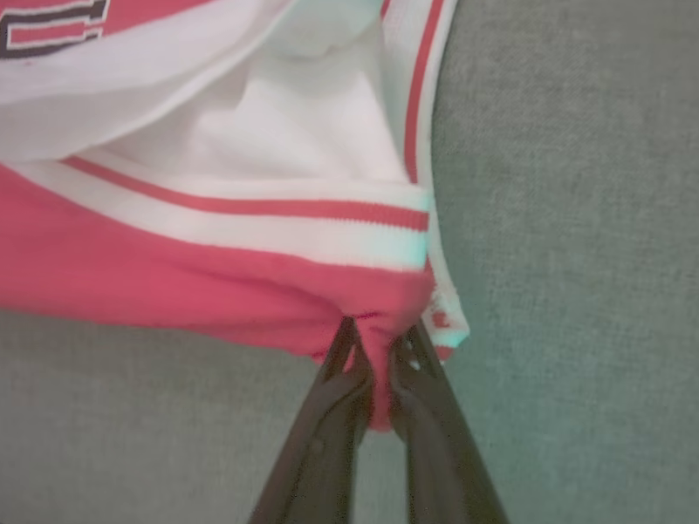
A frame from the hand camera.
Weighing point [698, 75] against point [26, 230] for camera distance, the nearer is point [698, 75].
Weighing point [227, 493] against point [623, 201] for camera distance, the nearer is point [623, 201].
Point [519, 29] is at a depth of 143 millimeters.
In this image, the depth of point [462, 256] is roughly 145 millimeters.
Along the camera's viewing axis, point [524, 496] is 143 millimeters out.
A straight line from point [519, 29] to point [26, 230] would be 183 millimeters long.
